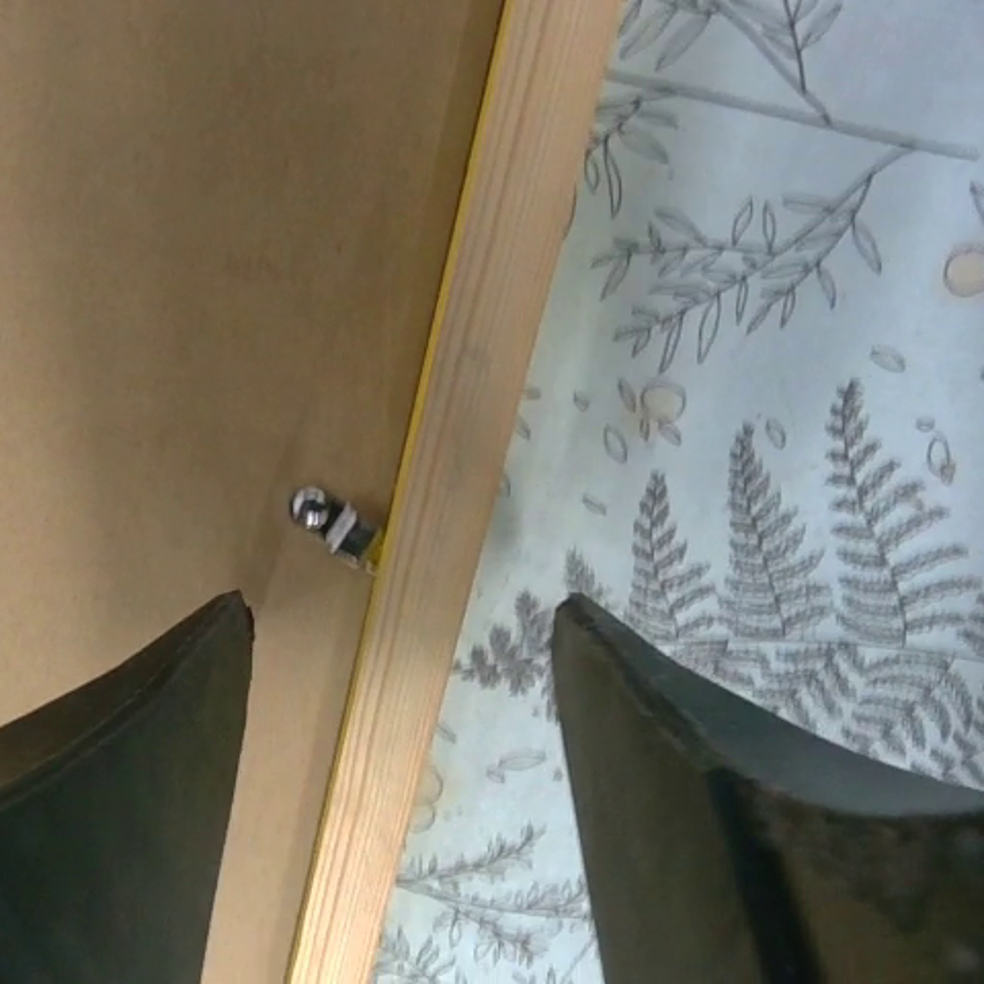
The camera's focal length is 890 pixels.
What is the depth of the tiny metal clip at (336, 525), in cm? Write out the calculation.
True size ~ 1.8 cm
Endpoints: (295, 493), (375, 557)
Size in the image = sqrt((375 - 295)**2 + (557 - 493)**2) = 102 px
Depth = focal length * true size / size in the image = 890 * 1.8 / 102 = 15.7 cm
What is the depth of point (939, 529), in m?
0.17
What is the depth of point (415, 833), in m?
0.19
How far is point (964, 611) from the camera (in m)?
0.17
